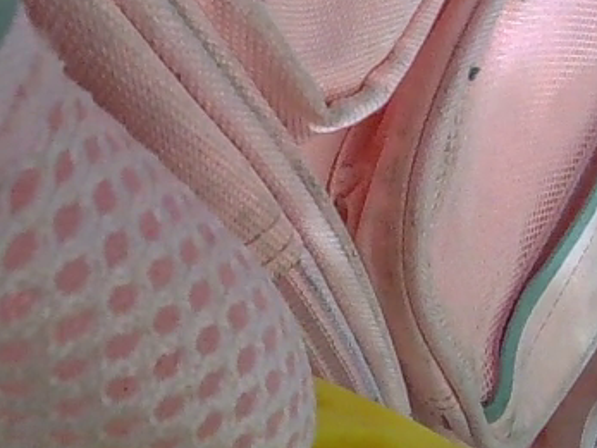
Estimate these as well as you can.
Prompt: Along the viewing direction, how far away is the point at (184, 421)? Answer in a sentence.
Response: The camera is separated from the point at (184, 421) by 0.05 m.

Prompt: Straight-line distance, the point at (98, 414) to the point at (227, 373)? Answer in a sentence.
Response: Taking depth into account, the point at (98, 414) and the point at (227, 373) are 0.01 m apart.

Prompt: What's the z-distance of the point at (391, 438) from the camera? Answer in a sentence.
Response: Measured from the camera, the point at (391, 438) is 0.07 m away.

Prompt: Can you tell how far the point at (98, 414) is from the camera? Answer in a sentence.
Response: In camera coordinates, the point at (98, 414) has a depth of 0.05 m.

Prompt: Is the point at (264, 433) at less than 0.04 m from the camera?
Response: no

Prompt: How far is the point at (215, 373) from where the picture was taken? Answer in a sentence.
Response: From the look of it, the point at (215, 373) is 0.05 m from the camera.

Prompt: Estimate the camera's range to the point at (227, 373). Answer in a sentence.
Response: In this image, the depth of the point at (227, 373) is roughly 0.06 m.

